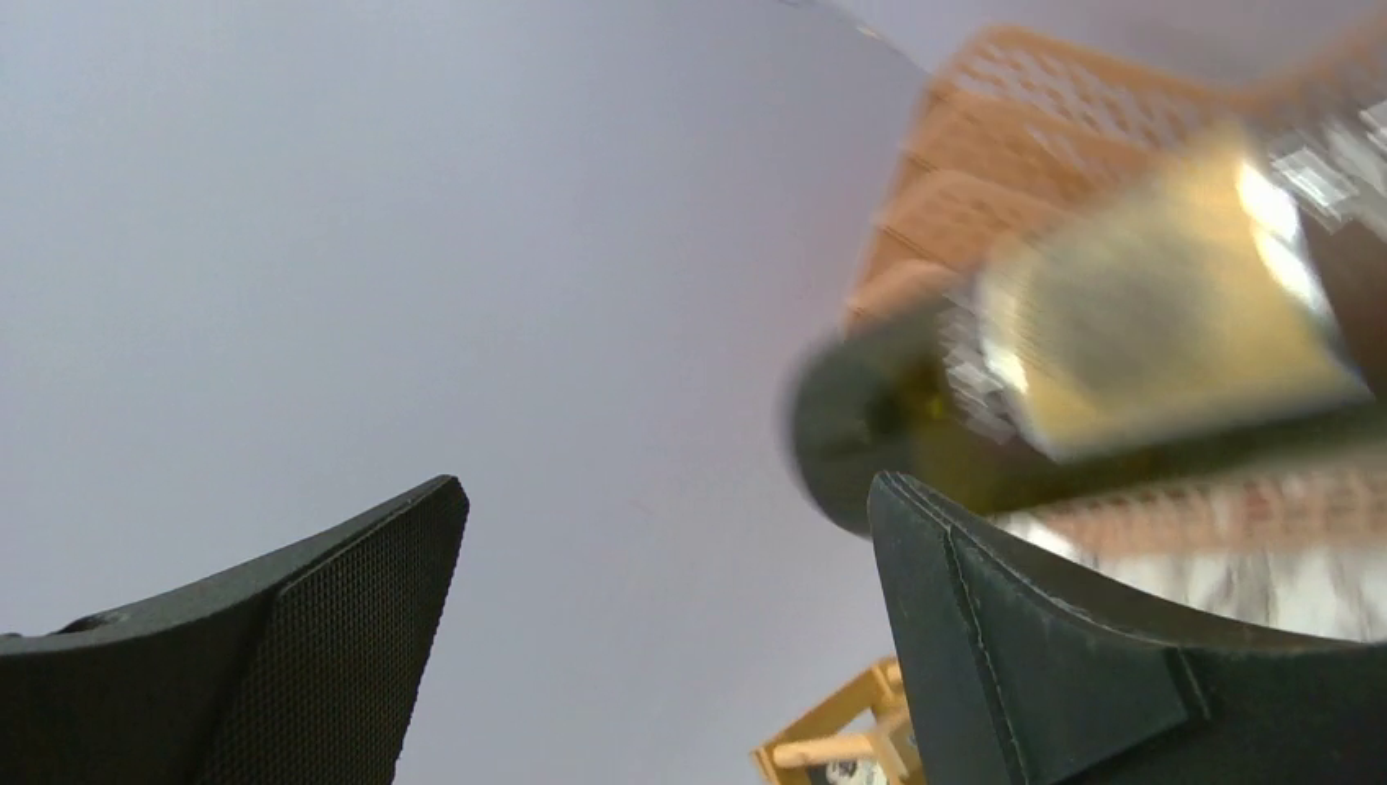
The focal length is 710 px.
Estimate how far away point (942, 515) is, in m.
0.116
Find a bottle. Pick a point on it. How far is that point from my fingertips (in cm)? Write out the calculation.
Where the fingertips would meet: pixel (665, 491), depth ≈ 14.9 cm
Bottle: pixel (1153, 350), depth ≈ 14.8 cm
Forward = object depth − fingertip depth = 14.8 − 14.9 = -0.1 cm
Right of the fingertips ≈ 10.3 cm
Down from the fingertips ≈ -2.9 cm
Straight-line distance = √(forward² + right² + down²) = √((-0.1)² + 10.3² + (-2.9)²) = 10.7 cm
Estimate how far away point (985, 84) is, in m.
0.589
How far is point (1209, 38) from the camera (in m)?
0.581
